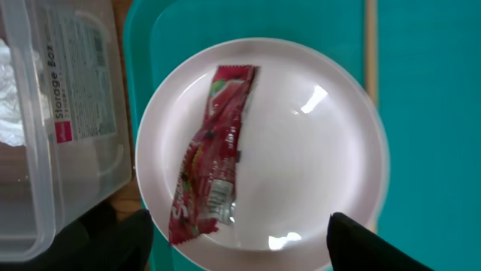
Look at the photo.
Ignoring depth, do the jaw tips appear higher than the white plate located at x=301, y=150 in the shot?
no
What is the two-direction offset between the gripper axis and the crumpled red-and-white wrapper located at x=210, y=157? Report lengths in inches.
0.9in to the left / 0.9in down
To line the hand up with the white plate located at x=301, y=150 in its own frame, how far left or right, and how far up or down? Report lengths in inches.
1.9in to the right / 0.9in down
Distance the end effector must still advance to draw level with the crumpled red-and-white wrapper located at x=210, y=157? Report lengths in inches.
3.4in
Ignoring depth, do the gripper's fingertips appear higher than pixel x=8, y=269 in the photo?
yes
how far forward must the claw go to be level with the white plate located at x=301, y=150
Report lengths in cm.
9.7cm
